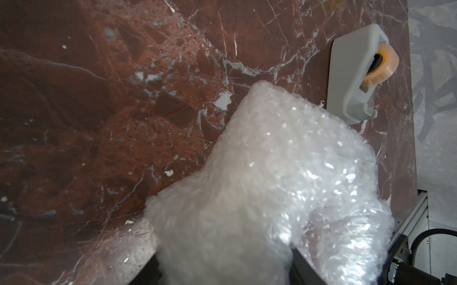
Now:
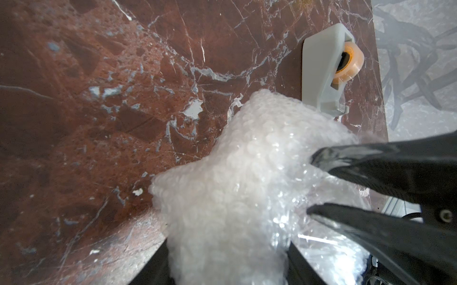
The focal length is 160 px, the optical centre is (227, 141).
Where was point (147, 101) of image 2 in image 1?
[183, 89]
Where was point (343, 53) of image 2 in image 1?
[376, 55]
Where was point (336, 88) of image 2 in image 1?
[365, 91]
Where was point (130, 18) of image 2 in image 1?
[173, 10]
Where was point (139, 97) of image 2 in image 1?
[176, 84]
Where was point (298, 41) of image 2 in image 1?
[328, 41]
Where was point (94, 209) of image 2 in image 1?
[131, 183]
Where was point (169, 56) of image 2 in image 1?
[205, 48]
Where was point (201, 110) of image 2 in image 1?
[230, 101]
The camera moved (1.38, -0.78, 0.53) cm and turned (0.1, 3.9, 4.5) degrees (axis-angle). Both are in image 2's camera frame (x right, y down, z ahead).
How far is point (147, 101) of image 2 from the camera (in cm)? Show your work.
Match in image 1: (183, 89)
Lens distortion: small
With the camera's turn undone = (183, 89) rotated by (-0.1, -3.9, -4.5) degrees = (167, 92)
Parallax in x = 167 − 147 = 20 px
Pixels from centre = 167 − 227 = -60 px
Depth = (focal length × move right − pixels from centre × move ahead) ÷ parallax = (160 × 1.38 − (-60) × 0.53) ÷ 20 = (220.8 − (-31.8)) ÷ 20 = 252.6 ÷ 20 = 12.6 cm
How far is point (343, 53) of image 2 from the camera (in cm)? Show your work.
Match in image 1: (376, 55)
Lens distortion: small, but non-square pixels can throw off triangulation
Depth ≈ 21.2 cm
